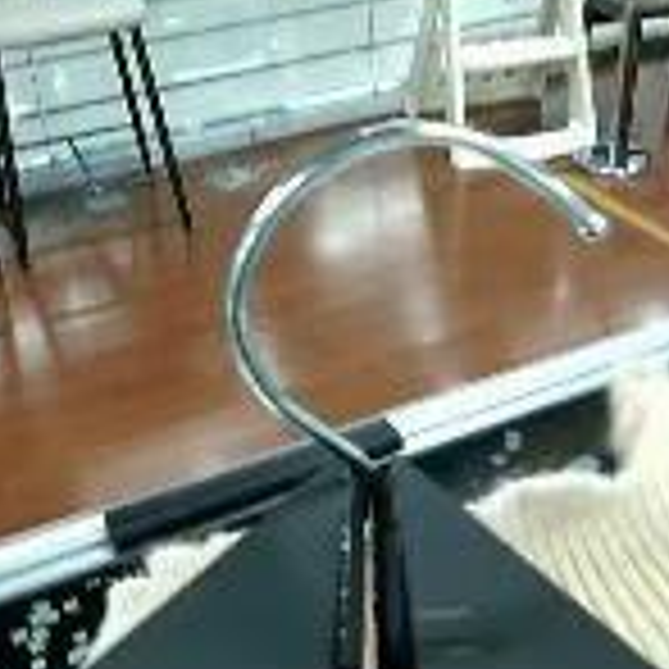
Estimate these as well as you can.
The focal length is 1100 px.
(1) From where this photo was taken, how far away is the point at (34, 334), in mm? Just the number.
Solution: 2412
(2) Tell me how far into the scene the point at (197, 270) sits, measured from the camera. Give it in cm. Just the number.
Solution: 263.5
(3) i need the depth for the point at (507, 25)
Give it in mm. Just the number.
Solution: 3460
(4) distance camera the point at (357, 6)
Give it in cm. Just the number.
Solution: 348.0
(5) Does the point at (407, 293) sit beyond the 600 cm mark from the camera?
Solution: No
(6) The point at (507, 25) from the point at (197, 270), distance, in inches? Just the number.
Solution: 57.8
